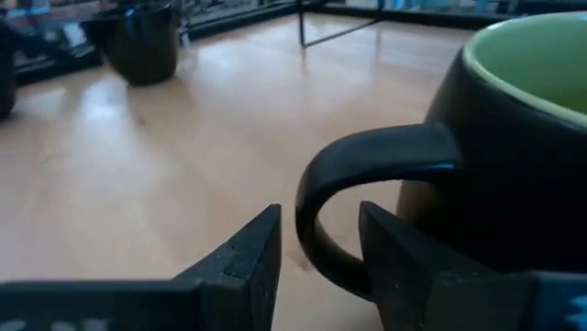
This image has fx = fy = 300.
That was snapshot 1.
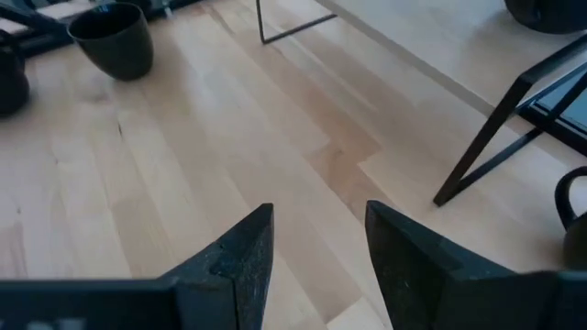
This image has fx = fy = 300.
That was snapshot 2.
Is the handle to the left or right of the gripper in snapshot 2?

right

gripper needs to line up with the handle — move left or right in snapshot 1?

right

